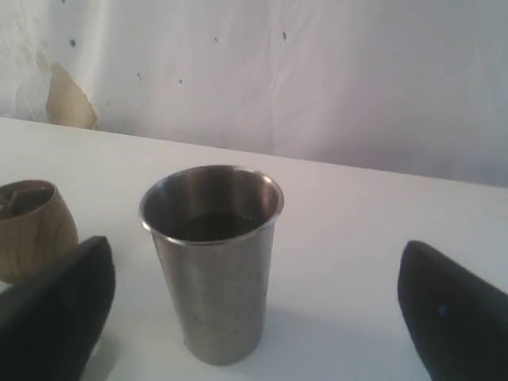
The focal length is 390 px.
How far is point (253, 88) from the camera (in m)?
0.622
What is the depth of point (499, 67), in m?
0.492
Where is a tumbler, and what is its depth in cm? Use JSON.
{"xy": [213, 263], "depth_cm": 21.6}
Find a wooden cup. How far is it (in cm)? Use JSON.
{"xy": [32, 226], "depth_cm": 33.5}
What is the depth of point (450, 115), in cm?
53.6
